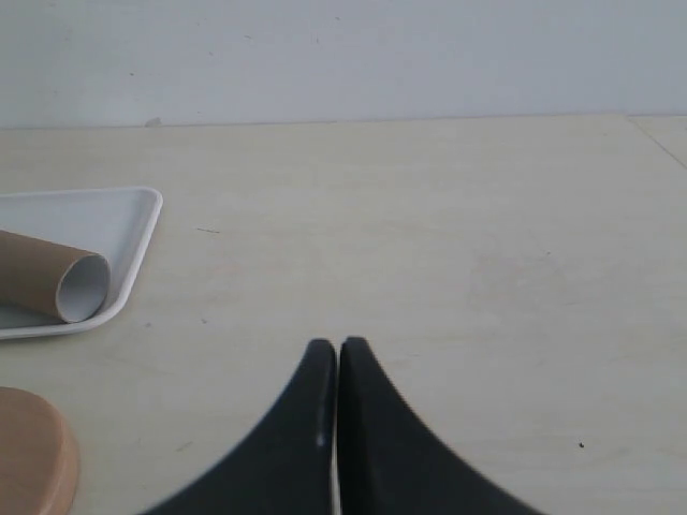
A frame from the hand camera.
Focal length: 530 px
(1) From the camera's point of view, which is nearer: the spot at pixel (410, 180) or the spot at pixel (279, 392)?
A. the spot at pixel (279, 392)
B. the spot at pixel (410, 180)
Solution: A
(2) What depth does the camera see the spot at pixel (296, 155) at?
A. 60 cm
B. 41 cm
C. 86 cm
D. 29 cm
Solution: A
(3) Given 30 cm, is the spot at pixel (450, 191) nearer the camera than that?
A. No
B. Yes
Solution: A
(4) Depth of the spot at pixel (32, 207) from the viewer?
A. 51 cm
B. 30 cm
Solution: A
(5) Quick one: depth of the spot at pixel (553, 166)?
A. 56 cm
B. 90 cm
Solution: A
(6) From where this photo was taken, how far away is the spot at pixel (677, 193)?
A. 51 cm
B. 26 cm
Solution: A
